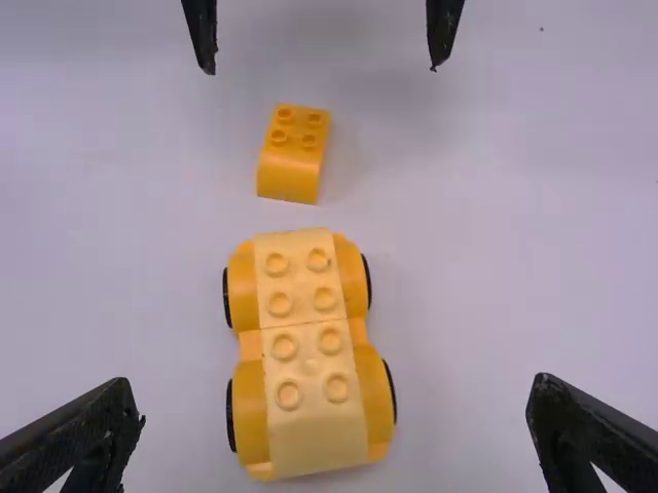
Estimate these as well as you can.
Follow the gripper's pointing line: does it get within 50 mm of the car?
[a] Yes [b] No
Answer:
a
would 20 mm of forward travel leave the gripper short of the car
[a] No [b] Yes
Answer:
b
